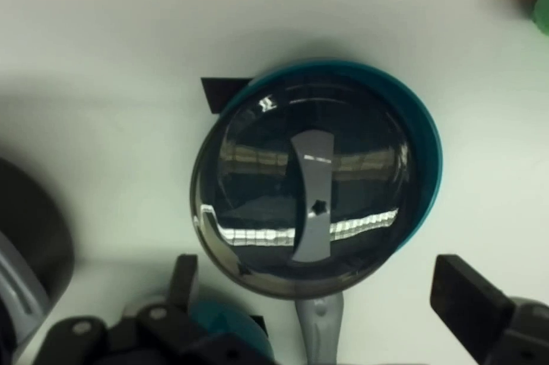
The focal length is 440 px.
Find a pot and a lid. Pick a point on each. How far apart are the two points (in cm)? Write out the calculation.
Pot: at (19, 189), depth ≈ 21.6 cm
Lid: at (257, 189), depth ≈ 21.1 cm
Offset across the image ≈ 11.8 cm
Depth offset = 21.6 - 21.1 = 0.5 cm
Straight-line distance = √(offset across the image² + depth offset²) = √(11.8² + 0.5²) = 11.8 cm
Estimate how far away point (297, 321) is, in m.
0.284
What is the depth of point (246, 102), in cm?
19.1
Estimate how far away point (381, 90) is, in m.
0.188
